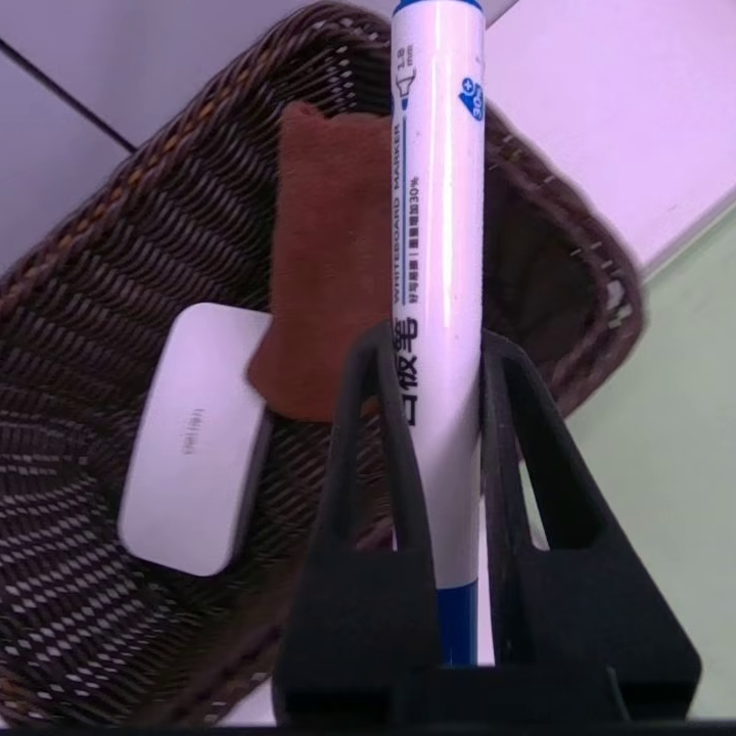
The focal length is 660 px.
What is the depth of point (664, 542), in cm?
30.2
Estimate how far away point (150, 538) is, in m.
0.32
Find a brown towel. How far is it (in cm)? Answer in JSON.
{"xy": [332, 300], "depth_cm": 26.6}
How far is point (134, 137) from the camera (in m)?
0.27
